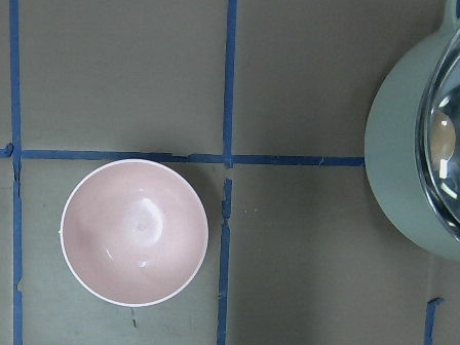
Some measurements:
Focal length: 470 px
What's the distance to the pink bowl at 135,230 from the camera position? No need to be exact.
Looks like 54cm.
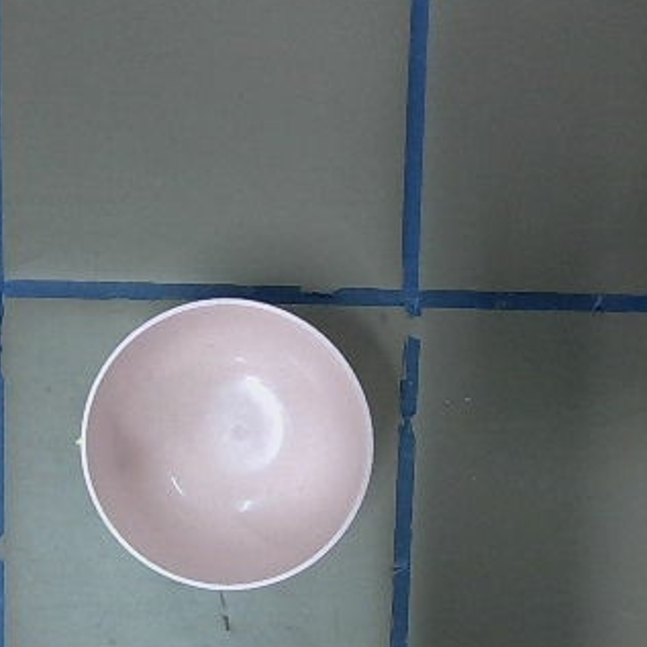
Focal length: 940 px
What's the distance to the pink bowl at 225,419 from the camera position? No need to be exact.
Looks like 54cm.
